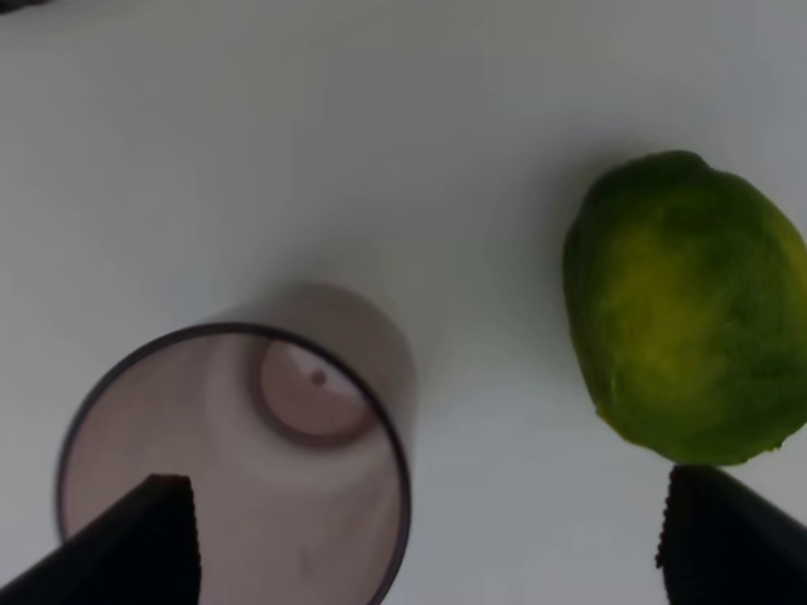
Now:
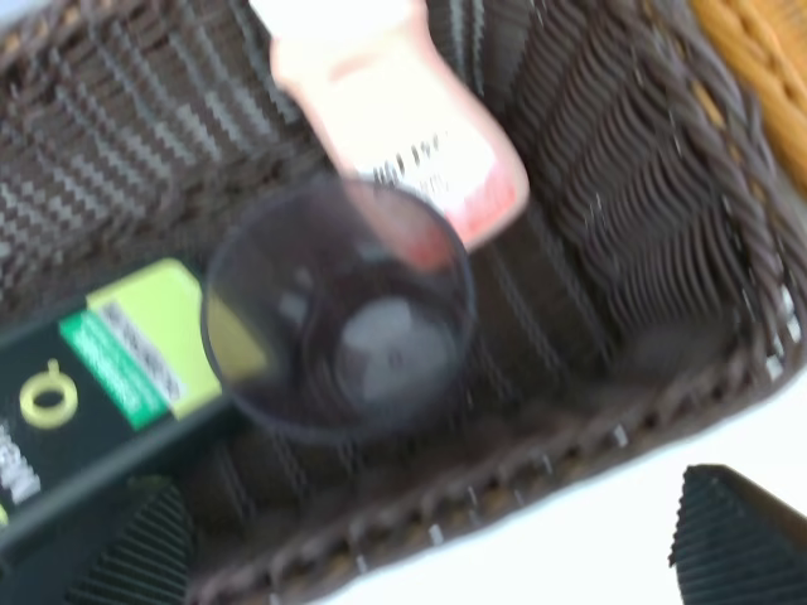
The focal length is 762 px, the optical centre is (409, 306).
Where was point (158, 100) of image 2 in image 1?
out of view
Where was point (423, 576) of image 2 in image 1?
out of view
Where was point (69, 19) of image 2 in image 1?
out of view
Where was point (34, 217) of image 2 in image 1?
out of view
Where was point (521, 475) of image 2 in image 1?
out of view
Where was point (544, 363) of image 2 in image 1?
out of view
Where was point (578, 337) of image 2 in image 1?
out of view
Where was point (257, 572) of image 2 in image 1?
out of view
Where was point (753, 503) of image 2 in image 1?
on the gripper
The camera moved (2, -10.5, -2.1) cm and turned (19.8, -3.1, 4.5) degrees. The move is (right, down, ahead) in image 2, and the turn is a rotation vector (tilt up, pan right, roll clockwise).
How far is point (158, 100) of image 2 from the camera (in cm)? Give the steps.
Match in image 1: out of view, so can't triangulate
Depth ≈ 27.8 cm
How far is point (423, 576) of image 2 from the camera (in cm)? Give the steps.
Match in image 1: out of view, so can't triangulate
Depth ≈ 25.4 cm
